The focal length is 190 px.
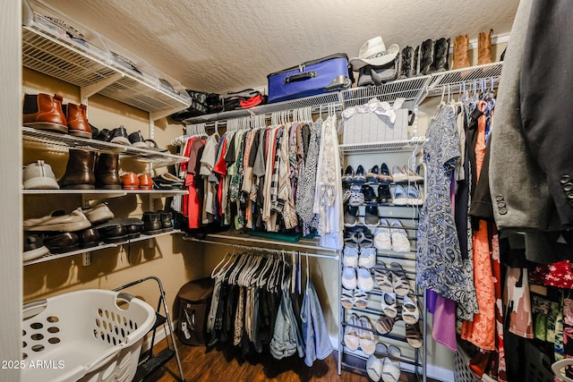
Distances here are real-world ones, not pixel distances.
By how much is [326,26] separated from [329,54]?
0.29 m

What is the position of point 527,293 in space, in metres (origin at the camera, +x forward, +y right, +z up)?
(0.81, 1.02, -0.43)

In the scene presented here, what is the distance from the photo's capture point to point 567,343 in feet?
2.42

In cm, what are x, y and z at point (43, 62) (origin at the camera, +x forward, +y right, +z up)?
(99, -124, 66)

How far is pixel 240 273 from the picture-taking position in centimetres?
153

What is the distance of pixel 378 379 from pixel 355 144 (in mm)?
1509

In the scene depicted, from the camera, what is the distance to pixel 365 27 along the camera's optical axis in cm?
122

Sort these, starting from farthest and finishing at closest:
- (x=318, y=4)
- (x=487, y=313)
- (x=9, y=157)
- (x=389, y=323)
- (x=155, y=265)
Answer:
(x=155, y=265)
(x=389, y=323)
(x=318, y=4)
(x=487, y=313)
(x=9, y=157)

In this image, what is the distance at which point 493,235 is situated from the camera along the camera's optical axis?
2.82 ft

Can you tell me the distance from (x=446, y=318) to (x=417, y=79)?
1.29 metres

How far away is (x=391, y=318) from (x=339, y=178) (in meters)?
1.01

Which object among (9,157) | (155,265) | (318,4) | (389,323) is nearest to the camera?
(9,157)

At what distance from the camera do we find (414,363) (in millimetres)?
1303

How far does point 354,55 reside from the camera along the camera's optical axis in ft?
4.91

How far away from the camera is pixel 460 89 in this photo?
1.21 metres

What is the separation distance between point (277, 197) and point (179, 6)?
120cm

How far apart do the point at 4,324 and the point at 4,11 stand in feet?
1.82

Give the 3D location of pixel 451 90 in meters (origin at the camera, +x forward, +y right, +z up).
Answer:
(1.26, 1.08, 0.65)

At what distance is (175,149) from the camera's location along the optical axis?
1879mm

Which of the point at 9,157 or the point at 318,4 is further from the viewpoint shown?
the point at 318,4

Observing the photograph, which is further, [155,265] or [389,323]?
[155,265]

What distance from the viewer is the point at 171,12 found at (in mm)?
1108

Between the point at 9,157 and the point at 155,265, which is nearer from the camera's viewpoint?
the point at 9,157
